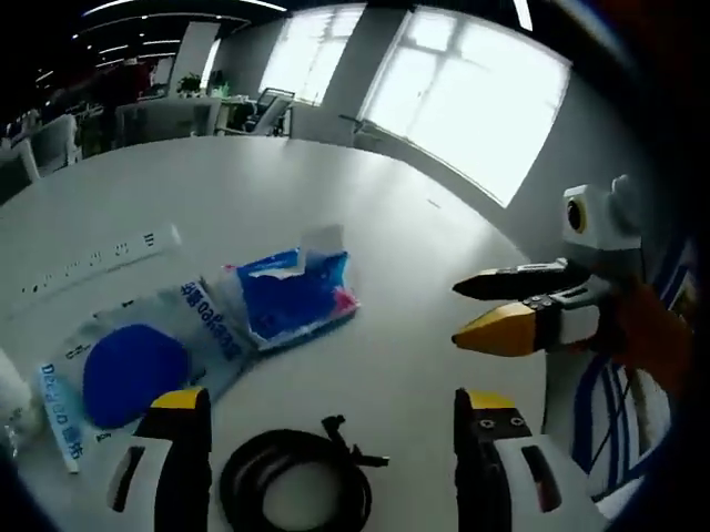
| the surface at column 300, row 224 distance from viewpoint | 13.9 inches |
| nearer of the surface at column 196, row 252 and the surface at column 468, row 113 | The surface at column 196, row 252 |
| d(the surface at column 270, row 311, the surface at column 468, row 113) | 86.4 inches |
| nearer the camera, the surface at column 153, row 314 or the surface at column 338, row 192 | The surface at column 153, row 314 |
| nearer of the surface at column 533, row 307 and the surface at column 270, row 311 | The surface at column 533, row 307 |
